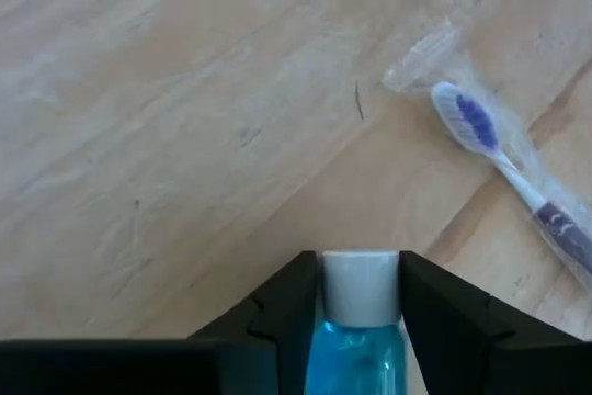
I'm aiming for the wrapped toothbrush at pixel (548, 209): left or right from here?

right

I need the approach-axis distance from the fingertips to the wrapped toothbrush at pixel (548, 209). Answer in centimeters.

approximately 2.3cm

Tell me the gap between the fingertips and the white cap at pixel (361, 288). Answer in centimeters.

approximately 1.9cm

